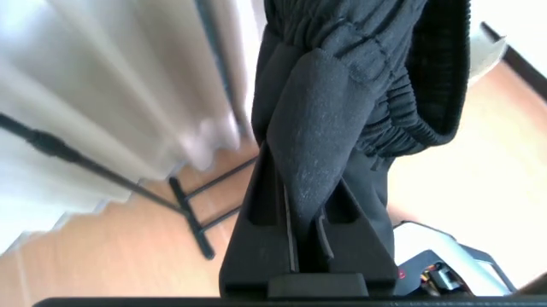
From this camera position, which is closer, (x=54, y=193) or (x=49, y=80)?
(x=49, y=80)

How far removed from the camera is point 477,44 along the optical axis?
1238 millimetres

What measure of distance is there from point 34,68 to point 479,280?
51.05 inches

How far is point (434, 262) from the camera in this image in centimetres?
90.9

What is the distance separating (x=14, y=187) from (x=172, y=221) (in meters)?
0.573

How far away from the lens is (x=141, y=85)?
2.273ft

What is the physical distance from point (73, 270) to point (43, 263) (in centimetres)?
15.3

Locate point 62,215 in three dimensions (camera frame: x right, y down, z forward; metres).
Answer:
(-0.931, 0.274, 1.241)

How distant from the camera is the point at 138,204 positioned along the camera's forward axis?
131.7cm

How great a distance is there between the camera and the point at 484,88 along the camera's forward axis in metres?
1.423

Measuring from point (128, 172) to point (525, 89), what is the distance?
6.432 ft

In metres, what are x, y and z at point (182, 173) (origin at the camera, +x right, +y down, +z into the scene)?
(-0.422, 0.092, 1.338)

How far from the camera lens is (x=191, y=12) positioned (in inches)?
23.23

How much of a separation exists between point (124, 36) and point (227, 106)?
46.9 cm

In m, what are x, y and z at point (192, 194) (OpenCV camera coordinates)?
(-0.360, 0.188, 1.295)

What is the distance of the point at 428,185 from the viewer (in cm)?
125.9

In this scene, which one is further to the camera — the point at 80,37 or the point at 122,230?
the point at 122,230

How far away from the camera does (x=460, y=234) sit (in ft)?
3.880

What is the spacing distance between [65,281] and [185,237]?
1.810ft

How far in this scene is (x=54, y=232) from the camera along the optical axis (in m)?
1.292

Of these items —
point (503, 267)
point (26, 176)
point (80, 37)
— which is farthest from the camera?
point (503, 267)

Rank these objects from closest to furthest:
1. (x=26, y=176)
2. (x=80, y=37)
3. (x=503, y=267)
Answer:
(x=80, y=37) < (x=26, y=176) < (x=503, y=267)

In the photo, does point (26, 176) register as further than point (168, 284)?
No
